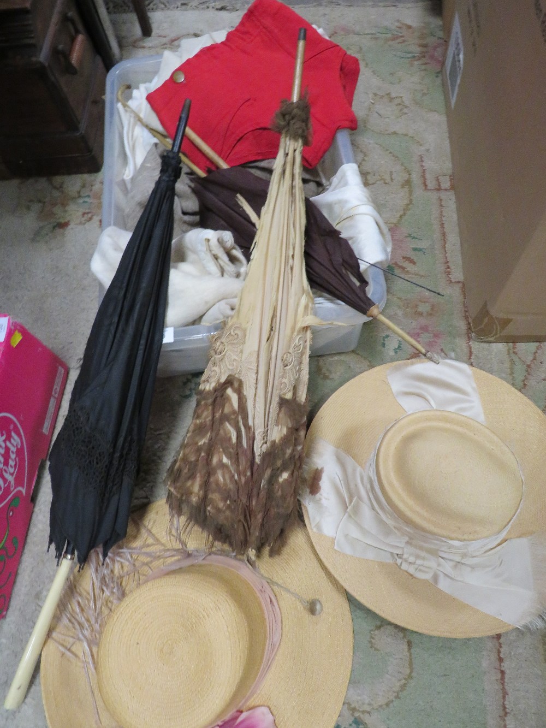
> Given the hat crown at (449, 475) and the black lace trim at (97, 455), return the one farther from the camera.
black lace trim
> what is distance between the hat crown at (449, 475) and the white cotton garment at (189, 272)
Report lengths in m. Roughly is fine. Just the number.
0.45
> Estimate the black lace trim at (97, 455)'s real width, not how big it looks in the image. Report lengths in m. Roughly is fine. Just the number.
0.11
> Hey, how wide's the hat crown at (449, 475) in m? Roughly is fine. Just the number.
0.16
